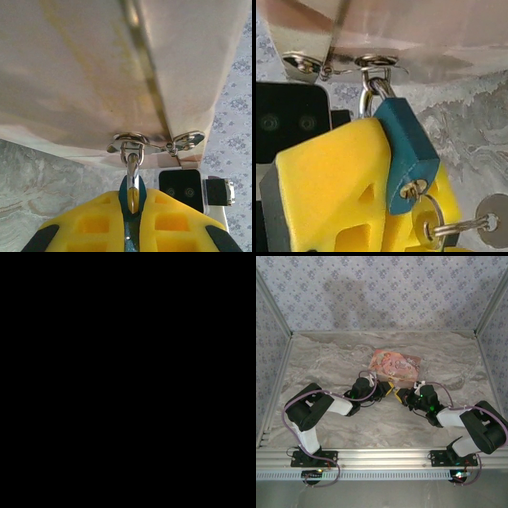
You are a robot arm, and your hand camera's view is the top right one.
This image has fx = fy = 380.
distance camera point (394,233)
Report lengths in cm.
~11.3cm

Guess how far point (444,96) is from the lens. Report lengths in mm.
~310mm

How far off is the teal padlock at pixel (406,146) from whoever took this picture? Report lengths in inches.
~3.9in

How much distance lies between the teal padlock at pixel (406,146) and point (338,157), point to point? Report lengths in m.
~0.021m

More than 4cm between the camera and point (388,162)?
Yes

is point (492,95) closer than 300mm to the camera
Yes

